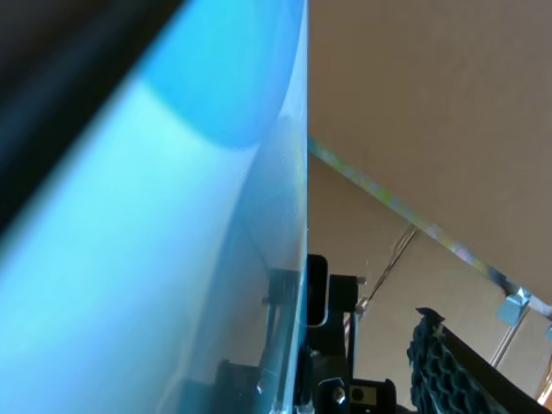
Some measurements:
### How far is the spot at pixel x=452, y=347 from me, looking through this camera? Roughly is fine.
9 cm.

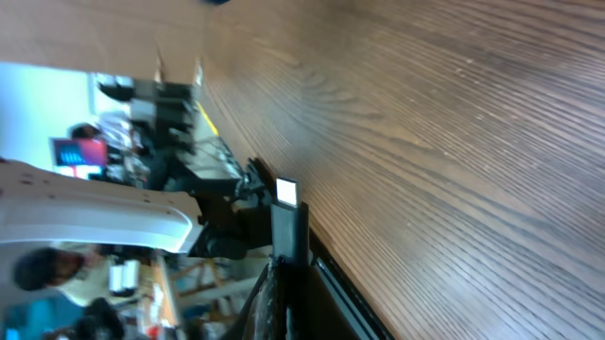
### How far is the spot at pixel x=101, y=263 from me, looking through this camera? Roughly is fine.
165 cm.

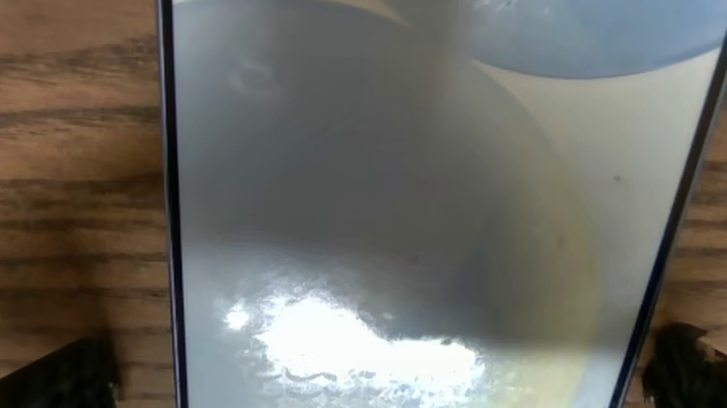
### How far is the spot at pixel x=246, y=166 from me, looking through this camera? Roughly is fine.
8 cm.

